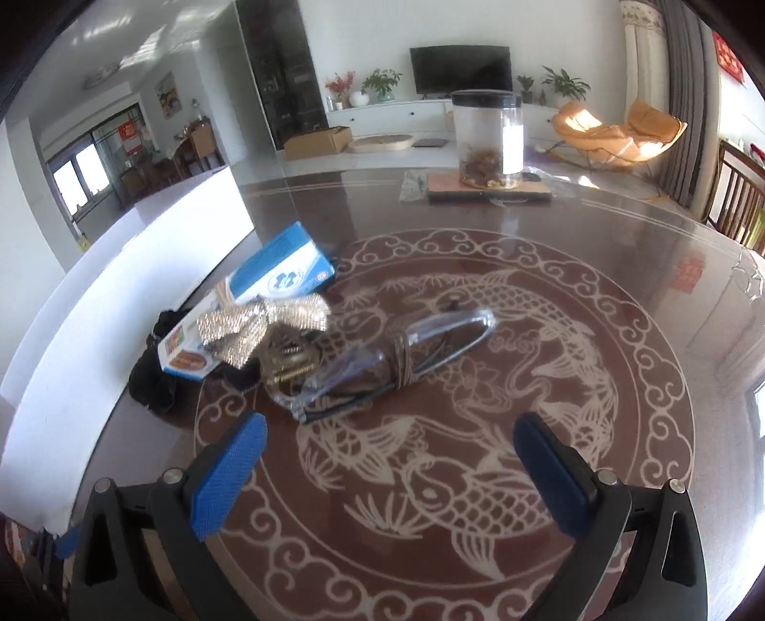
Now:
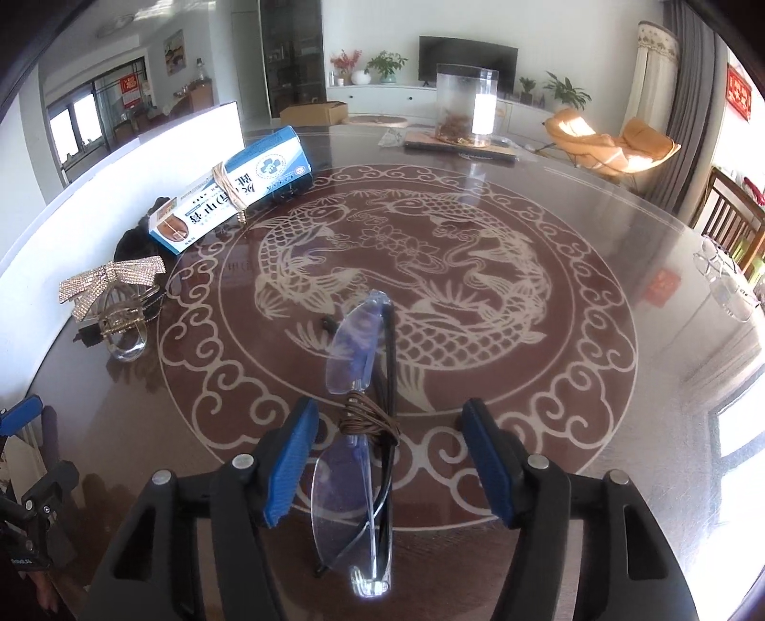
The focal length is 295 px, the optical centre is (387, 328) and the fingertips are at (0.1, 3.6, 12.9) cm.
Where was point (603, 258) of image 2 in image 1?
[663, 332]
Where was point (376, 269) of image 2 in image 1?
[432, 416]
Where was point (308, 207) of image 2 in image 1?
[336, 312]
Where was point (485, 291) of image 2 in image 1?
[553, 426]
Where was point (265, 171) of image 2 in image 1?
[280, 287]
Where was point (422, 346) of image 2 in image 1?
[492, 513]
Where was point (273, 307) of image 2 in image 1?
[324, 474]
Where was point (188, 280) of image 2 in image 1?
[217, 423]
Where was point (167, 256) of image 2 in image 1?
[187, 385]
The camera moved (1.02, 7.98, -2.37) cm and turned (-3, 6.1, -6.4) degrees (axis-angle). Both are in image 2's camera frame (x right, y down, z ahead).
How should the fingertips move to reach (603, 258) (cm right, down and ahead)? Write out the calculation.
Same point in image 1: (663, 332)
Lens distortion: too large to triangulate
Depth by eye ≈ 20.5 cm
Right of the camera ≈ 19.1 cm
Down from the camera ≈ -6.2 cm
From the fingertips = (right, down, depth) − fingertips = (19.1, -6.2, 20.5) − (0.1, 3.6, 12.9) = (19.0, -9.8, 7.6) cm
Would the fingertips close on that exact spot? no
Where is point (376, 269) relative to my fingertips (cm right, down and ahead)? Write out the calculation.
Same point in image 1: (432, 416)
Lens distortion: small
With the camera's turn undone = (432, 416) rotated by (3, -6.1, 6.4) degrees = (391, 401)
Disparity in y = 401 − 269 = 132 px
Pixels from centre = 401 − 328 = 73 px
Depth = (focal length × move down − pixels from centre × move ahead) ÷ disparity = (295 × 7.98 − 73 × (-2.37)) ÷ 132 = (2354.1 − (-173.01)) ÷ 132 = 2527.11 ÷ 132 = 19.1 cm
Right of the camera = (x − centre x) × depth ÷ focal length = (376 − 387) × 19.1 ÷ 295 = -0.7 cm
Down from the camera = (y − centre y) × depth ÷ focal length = (269 − 328) × 19.1 ÷ 295 = -3.8 cm
From the fingertips = (right, down, depth) − fingertips = (-0.7, -3.8, 19.1) − (0.1, 3.6, 12.9) = (-0.8, -7.4, 6.2) cm
Would the fingertips close on that exact spot? no
